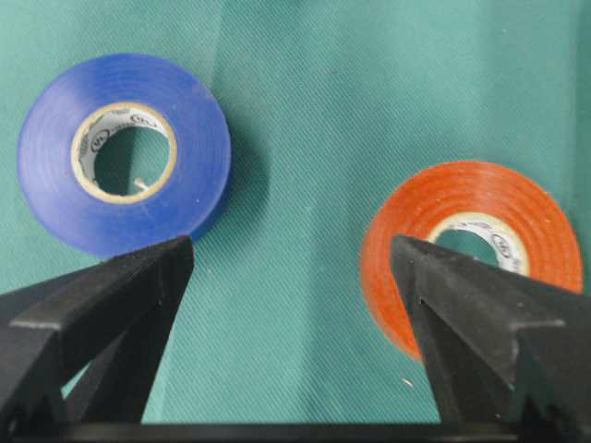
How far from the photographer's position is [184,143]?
8.05 inches

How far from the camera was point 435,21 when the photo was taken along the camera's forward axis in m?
0.238

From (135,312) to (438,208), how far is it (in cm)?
12.1

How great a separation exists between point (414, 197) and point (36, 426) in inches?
5.92

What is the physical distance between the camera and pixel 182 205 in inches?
7.92

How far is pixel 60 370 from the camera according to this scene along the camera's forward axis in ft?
0.284

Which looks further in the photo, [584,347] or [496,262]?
[496,262]

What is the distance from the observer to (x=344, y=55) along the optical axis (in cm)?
23.4

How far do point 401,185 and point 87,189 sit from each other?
106 millimetres

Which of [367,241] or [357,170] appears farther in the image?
[357,170]

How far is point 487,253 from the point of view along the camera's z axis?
220mm

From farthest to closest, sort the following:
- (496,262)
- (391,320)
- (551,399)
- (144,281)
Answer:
(496,262), (391,320), (144,281), (551,399)

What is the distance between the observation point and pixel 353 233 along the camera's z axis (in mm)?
222

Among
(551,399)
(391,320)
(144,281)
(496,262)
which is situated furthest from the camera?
(496,262)

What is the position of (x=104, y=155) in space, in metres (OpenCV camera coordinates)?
(-0.068, -0.028, 0.221)

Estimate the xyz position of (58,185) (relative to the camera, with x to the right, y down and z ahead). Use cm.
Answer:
(-7.8, -1.5, 20.0)

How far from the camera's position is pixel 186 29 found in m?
0.233

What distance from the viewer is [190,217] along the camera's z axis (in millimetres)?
201

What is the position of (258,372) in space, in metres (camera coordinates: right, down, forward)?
(-0.012, 0.050, 0.212)

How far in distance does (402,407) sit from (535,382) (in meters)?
0.137

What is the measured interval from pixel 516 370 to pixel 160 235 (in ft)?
0.452

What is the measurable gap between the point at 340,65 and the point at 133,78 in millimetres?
79

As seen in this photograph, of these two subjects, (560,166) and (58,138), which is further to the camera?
(560,166)
